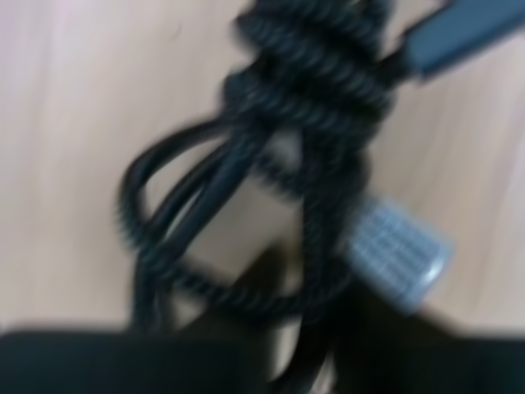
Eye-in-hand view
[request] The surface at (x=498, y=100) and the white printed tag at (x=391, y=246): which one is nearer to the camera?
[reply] The white printed tag at (x=391, y=246) is the nearer one.
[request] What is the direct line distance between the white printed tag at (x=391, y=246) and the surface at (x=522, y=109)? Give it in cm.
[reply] I'd say 7.7cm.
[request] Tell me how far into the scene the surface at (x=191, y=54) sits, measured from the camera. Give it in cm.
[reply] That's 11.7cm.
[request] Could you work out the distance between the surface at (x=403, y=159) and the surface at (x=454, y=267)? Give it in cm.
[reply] Estimated: 4.0cm.
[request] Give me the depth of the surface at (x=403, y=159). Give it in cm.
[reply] Close to 11.6cm.
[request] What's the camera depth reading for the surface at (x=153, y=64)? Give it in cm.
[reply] Depth: 11.7cm.
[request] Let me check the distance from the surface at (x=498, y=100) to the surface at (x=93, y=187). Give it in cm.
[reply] 13.7cm
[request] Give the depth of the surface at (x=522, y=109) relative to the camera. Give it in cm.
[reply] It's roughly 11.5cm from the lens.
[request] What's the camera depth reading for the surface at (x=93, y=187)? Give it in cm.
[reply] 11.9cm from the camera.
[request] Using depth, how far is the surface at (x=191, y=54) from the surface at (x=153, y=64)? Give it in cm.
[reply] Estimated: 1.3cm.
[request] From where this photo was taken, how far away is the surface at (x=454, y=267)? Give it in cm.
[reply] 11.7cm, roughly.
